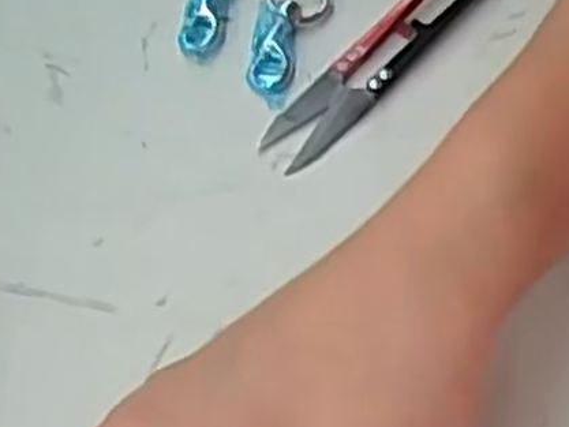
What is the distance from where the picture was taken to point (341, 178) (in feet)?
1.094

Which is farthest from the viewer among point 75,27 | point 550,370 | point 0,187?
point 75,27

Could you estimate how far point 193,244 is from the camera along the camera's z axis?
0.328m

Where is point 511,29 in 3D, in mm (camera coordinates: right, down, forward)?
(78, -64, 361)

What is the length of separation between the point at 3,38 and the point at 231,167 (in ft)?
0.361

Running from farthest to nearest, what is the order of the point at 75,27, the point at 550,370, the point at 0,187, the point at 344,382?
1. the point at 75,27
2. the point at 0,187
3. the point at 550,370
4. the point at 344,382

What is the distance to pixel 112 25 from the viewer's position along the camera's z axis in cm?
38.9

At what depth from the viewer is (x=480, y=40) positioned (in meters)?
0.359

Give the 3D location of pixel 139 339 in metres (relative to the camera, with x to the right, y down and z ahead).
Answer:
(-0.042, 0.036, 0.313)

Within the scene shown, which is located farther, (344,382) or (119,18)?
(119,18)

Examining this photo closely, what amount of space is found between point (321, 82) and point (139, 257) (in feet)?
0.276

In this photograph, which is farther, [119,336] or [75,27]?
[75,27]

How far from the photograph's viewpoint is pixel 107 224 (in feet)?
1.105

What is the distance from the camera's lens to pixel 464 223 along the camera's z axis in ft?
0.747

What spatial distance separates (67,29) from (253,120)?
0.281ft

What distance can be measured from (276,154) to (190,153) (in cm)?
2.9

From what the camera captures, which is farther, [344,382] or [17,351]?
[17,351]

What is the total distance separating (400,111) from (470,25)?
0.044 meters

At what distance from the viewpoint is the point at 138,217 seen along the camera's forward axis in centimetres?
33.7

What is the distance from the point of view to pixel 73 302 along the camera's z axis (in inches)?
12.72

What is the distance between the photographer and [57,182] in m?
0.351

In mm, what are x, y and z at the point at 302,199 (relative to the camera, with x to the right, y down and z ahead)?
(6, -4, 333)
